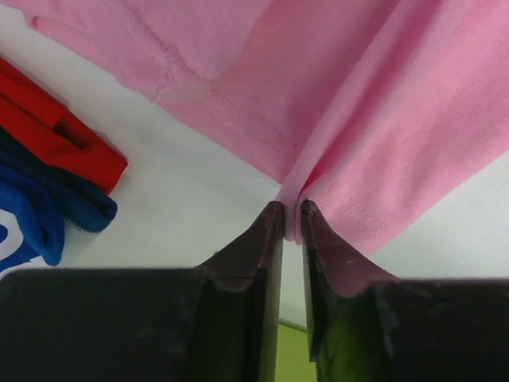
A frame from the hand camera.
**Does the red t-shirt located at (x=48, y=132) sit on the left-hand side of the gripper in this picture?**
Yes.

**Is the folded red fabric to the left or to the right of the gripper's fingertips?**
Left

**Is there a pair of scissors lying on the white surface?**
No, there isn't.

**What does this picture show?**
A dark gripper is pinching a piece of pink fabric over a white surface, with red, dark teal and blue folded fabric at the left and something yellow-green at the bottom.

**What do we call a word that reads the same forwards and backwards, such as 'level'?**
It is called a palindrome.

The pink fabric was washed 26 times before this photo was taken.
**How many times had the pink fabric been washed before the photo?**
It had been washed 26 times.

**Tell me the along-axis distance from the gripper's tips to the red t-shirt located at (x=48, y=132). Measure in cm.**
2.9 cm.

